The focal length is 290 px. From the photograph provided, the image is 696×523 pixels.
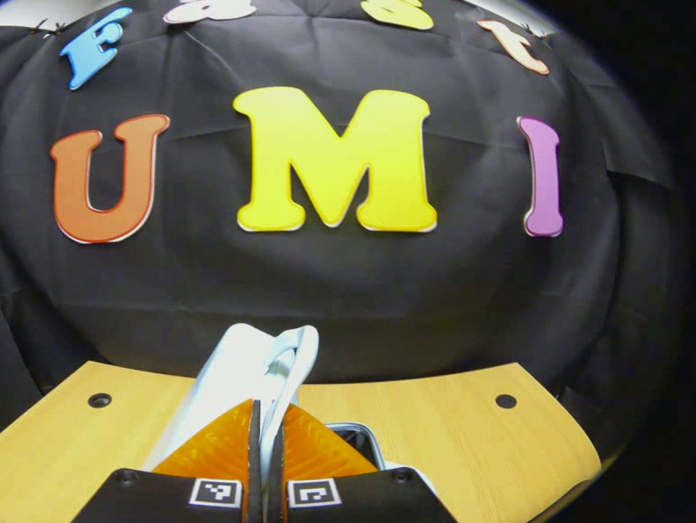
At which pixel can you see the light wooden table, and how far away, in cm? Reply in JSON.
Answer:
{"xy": [463, 457], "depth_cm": 32.3}

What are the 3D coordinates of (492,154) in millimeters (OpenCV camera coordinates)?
(295, -232, 471)

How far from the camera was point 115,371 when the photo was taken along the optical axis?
1.348 ft

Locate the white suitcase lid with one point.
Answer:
(248, 362)

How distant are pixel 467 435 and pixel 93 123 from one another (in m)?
0.972

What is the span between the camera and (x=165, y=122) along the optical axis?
37.5 cm

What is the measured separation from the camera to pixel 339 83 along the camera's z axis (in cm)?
41.0

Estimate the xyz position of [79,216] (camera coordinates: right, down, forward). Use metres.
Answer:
(-0.505, -0.115, 0.364)

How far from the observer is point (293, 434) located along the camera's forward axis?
0.315ft

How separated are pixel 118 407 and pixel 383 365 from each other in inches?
20.26

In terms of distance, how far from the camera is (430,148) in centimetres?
45.4

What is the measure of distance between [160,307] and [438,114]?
65.7cm

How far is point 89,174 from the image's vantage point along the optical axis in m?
0.357

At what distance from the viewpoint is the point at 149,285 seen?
41.8cm

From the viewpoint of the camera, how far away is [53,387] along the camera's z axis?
0.376 m

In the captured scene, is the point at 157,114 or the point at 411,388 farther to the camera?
the point at 411,388

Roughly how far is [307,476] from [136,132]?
59.0cm

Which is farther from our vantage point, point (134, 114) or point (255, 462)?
point (134, 114)
